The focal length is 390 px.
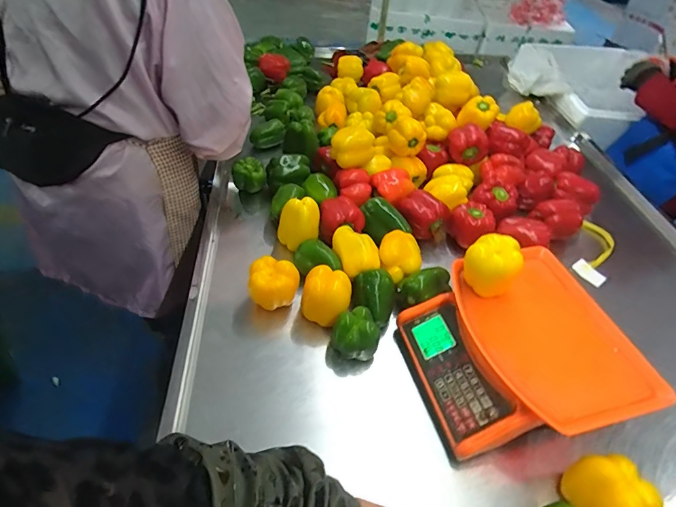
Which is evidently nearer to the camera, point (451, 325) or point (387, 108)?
point (451, 325)

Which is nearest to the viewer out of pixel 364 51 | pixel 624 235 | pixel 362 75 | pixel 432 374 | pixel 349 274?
pixel 432 374

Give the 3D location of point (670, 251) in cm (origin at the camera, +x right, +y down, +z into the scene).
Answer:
(77.1, -0.5, 94.3)

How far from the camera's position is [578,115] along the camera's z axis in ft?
4.338

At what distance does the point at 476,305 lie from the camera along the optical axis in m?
0.622

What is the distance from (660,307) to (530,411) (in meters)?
0.484

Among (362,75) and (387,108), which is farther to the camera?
(362,75)

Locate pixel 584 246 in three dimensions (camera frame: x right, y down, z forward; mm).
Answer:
(553, -17, 905)

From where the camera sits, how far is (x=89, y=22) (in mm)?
649

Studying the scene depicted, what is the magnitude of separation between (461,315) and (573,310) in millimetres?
180

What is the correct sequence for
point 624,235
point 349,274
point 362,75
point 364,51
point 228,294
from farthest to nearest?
point 364,51, point 362,75, point 624,235, point 228,294, point 349,274

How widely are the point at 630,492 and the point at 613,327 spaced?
8.87 inches

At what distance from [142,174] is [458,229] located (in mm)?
668

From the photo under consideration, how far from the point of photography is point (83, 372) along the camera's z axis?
144.7 cm

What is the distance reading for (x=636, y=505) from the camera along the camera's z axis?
48.1 centimetres

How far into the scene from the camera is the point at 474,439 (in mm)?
545

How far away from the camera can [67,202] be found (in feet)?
2.521

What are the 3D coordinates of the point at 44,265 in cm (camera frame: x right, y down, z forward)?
(-78.9, 3.1, 102.6)

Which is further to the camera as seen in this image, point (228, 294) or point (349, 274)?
point (228, 294)

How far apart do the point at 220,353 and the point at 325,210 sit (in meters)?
0.345

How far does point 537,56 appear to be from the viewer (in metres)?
1.573

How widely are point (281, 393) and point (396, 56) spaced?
1204 millimetres

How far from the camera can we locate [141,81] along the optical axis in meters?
0.683
